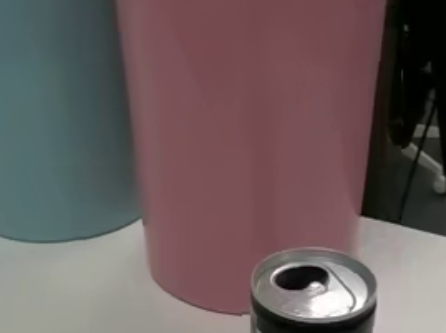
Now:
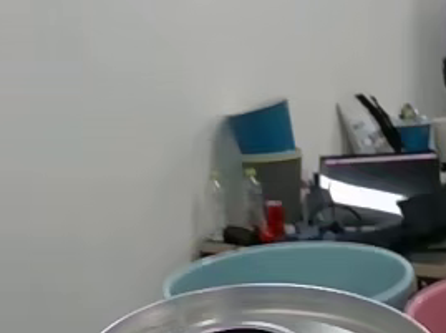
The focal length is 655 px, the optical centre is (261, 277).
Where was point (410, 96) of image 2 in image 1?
out of view
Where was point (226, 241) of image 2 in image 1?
out of view
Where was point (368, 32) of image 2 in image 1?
out of view
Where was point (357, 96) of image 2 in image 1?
out of view
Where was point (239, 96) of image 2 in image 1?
out of view
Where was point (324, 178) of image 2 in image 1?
out of view
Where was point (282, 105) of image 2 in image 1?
out of view
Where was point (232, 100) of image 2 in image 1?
out of view
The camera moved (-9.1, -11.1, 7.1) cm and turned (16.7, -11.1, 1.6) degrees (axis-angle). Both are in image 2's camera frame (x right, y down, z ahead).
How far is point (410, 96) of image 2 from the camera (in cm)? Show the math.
Same point in image 1: out of view, so can't triangulate
Estimated depth: about 305.0 cm
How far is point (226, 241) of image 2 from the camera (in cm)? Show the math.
Same point in image 1: out of view, so can't triangulate
Estimated depth: about 200.2 cm
